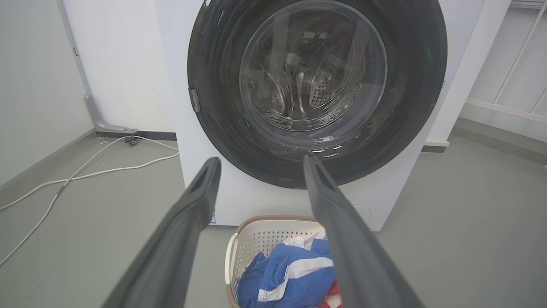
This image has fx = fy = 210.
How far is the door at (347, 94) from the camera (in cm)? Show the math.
Real size ≈ 48.7 cm
Edges: (189, 94), (439, 94)
Size in pixels = 439 − 189 = 250 px
Depth = focal length × real size / size in pixels = 210 × 48.7 / 250 = 40.9 cm
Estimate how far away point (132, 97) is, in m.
1.04
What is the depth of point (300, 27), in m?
0.41
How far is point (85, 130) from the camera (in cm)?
102.9
